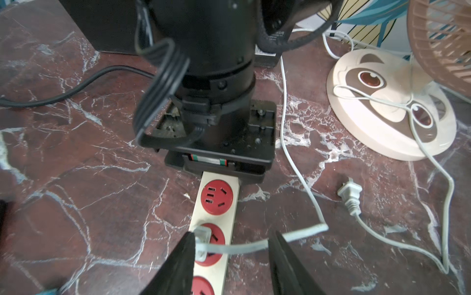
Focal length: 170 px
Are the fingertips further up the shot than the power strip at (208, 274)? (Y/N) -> Y
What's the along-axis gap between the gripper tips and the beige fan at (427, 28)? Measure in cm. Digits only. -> 14.5
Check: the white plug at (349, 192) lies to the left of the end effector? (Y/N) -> N
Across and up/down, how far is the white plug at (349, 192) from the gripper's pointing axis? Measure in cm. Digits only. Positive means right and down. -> +15.2, +5.9
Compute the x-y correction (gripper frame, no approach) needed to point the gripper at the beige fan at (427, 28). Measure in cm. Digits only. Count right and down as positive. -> +20.4, -11.3
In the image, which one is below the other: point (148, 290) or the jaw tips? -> point (148, 290)
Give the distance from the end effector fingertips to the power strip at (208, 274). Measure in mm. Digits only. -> 97
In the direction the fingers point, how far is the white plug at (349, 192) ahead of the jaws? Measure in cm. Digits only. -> 10.6
